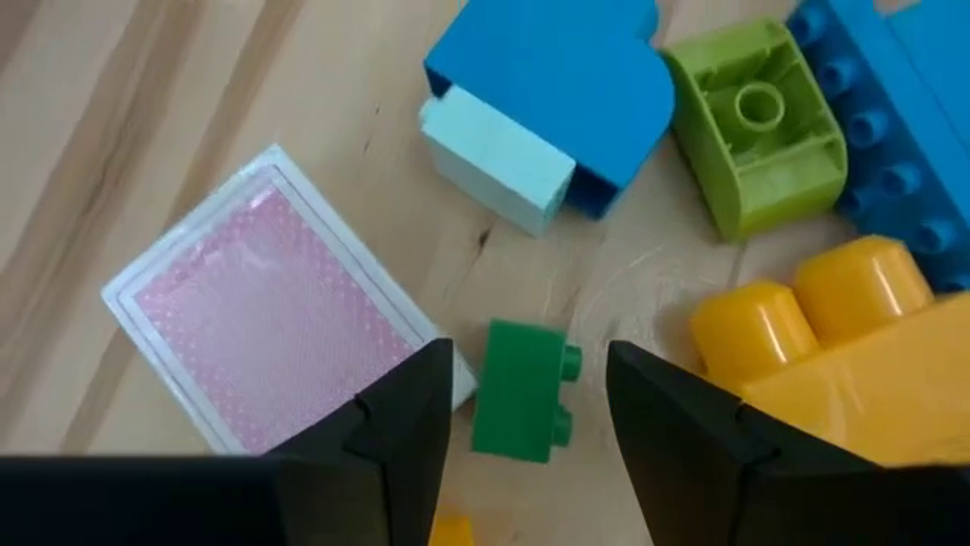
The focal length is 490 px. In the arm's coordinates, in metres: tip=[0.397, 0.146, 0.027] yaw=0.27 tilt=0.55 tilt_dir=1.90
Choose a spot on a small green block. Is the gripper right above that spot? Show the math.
Small green block: at (523, 389)
Going straight down, the gripper lands at: (531, 359)
Gap right in the image ≈ -0.002 m
Gap up in the image ≈ -0.008 m
Image right, in the arm's axes = (cos(yaw), sin(yaw)) = (cos(0.27), sin(0.27)) = (0.964, 0.267)
Image up, in the arm's axes = (-sin(yaw), cos(yaw)) = (-0.267, 0.964)
Move = gap right · image right + gap up · image up = -0.002 · (0.964, 0.267) + (-0.008) · (-0.267, 0.964) = (0.000, -0.008) m
Goal = tip + move = (0.397, 0.146) + (0.000, -0.008) = (0.397, 0.138) m
Distance to move = √(0.000² + (-0.008)²) = 0.008 m
Lined up (within 0.02 m)? 0.008 < 0.02, so yes
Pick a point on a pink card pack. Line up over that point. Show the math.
Pink card pack: at (281, 317)
Going straight down, the gripper lands at: (531, 359)
Gap right in the image ≈ -0.066 m
Gap up in the image ≈ 0.011 m
Image right, in the arm's axes = (cos(yaw), sin(yaw)) = (cos(0.27), sin(0.27)) = (0.964, 0.267)
Image up, in the arm's axes = (-sin(yaw), cos(yaw)) = (-0.267, 0.964)
Move = gap right · image right + gap up · image up = -0.066 · (0.964, 0.267) + 0.011 · (-0.267, 0.964) = (-0.067, -0.007) m
Goal = tip + move = (0.397, 0.146) + (-0.067, -0.007) = (0.330, 0.139) m
Distance to move = √((-0.067)² + (-0.007)²) = 0.067 m
Already lined up (within 0.02 m)? 0.067 ≥ 0.02, so no
